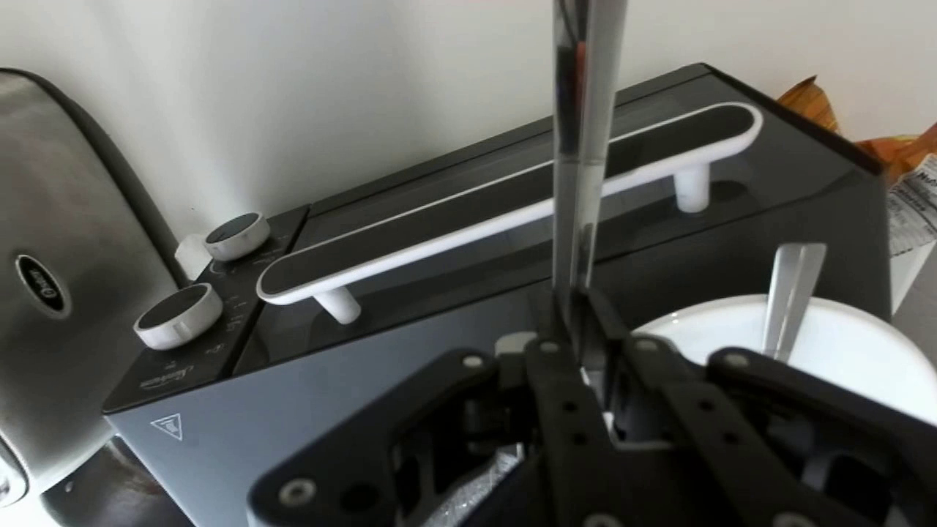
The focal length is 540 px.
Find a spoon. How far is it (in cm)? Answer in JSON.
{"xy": [789, 304], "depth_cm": 19.3}
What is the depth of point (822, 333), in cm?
20.0
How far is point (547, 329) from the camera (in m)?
0.140
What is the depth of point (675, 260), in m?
0.212
